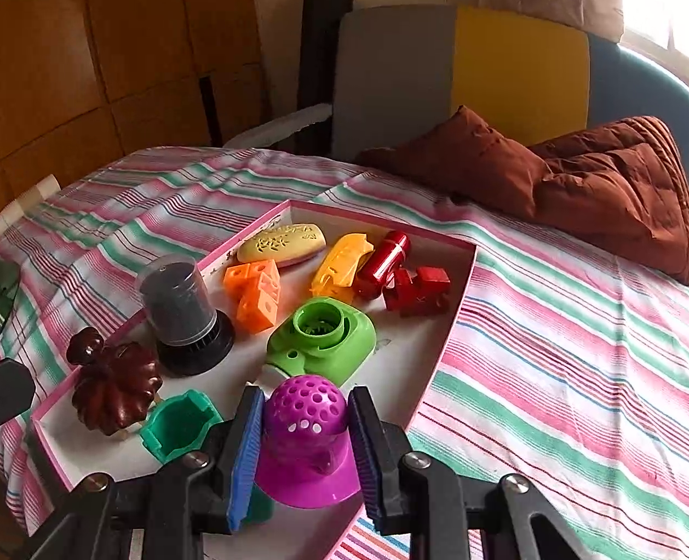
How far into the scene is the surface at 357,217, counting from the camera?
30 centimetres
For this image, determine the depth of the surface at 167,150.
68 centimetres
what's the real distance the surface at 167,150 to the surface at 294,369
74 centimetres
